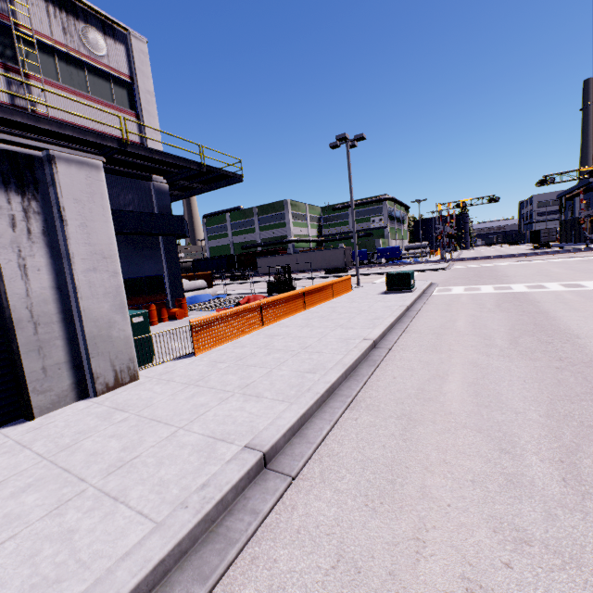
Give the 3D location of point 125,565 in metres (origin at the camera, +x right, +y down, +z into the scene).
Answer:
(-1.40, 2.21, 2.43)

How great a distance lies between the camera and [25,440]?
15.3 ft

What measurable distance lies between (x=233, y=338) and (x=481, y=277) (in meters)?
19.6

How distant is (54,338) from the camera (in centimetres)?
568

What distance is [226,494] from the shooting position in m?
3.15

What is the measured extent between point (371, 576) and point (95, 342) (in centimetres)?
616

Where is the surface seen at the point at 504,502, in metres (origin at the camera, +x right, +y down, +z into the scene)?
(2.09, 2.07, 2.97)

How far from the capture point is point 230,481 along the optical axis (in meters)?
3.27

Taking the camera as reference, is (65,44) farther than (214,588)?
Yes

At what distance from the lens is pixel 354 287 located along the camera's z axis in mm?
21078

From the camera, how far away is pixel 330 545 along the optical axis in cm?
272

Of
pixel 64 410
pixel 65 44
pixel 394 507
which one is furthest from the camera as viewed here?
pixel 65 44

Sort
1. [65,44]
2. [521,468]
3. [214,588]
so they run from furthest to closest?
1. [65,44]
2. [521,468]
3. [214,588]

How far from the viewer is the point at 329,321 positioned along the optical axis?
10.9m

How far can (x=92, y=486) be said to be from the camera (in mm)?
3447

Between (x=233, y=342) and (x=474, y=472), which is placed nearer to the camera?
(x=474, y=472)

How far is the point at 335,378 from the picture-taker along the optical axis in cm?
575

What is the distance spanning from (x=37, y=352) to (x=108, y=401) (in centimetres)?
154

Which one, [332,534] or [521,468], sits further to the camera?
[521,468]

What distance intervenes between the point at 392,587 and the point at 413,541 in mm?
470

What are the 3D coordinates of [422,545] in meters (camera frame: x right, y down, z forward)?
(1.12, 2.21, 2.64)

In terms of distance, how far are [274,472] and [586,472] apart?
3.47 metres

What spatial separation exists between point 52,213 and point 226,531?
6262 millimetres
